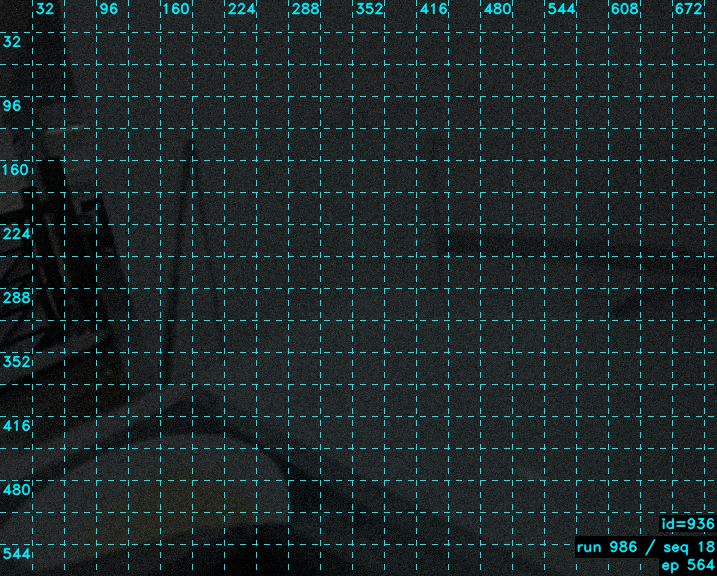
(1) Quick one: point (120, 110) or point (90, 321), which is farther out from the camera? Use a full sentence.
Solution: Between point (90, 321) and point (120, 110), the greater distance from the camera belongs to point (90, 321).
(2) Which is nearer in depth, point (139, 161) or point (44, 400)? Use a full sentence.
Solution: Of point (139, 161) and point (44, 400), the one in front from the camera's view is point (139, 161).
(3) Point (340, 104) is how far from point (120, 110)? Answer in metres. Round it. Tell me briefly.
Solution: Straight-line distance, point (120, 110) to point (340, 104): 0.80m.
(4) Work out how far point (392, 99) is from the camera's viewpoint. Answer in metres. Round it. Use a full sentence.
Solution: The distance from the camera to point (392, 99) is 0.51m.
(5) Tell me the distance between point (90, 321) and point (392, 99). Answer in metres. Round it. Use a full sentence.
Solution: Going straight from point (90, 321) to point (392, 99) covers 2.49m.
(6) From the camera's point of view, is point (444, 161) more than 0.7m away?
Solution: no
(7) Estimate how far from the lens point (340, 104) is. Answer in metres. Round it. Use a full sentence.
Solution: The distance from the camera to point (340, 104) is 0.56m.
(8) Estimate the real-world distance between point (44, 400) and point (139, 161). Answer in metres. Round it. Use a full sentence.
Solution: Taking depth into account, point (44, 400) and point (139, 161) are 1.57m apart.
